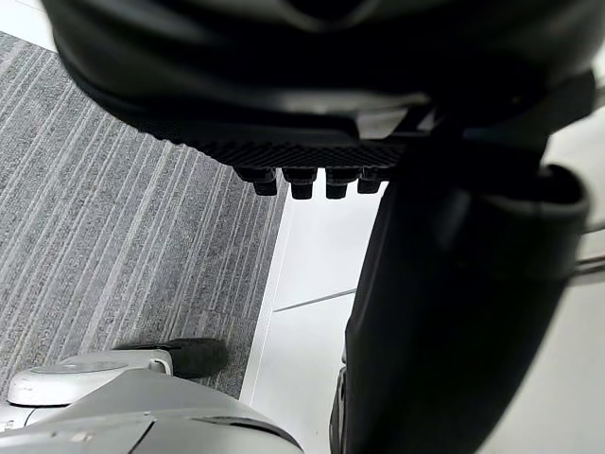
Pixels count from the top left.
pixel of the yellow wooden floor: not in this picture
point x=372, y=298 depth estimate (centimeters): 7.8
